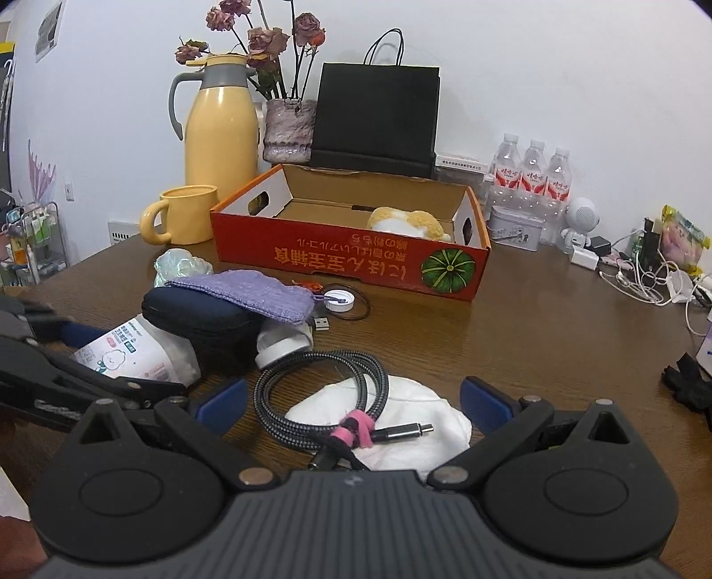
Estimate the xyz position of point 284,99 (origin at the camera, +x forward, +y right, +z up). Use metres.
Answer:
(0.603, -0.151, 0.418)

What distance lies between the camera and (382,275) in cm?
37.1

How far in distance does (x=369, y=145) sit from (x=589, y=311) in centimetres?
50.3

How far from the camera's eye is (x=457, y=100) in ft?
2.04

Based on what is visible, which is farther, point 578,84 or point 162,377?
point 578,84

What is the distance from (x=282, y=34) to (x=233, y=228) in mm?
444

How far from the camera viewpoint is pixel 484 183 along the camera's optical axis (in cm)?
57.1

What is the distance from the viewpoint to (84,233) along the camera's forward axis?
3.854 feet

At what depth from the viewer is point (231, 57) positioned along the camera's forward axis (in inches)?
16.95

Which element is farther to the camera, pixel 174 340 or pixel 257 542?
pixel 174 340

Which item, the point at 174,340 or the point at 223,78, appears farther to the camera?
the point at 223,78

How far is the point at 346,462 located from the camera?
15.9 cm

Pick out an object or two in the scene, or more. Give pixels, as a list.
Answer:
- cable [321, 392]

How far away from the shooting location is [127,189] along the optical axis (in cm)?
98.7

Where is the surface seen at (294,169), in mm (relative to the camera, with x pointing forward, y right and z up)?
(542, -107, 224)

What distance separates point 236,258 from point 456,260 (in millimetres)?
266

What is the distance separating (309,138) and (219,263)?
0.40 m

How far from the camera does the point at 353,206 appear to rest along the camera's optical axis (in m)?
0.56
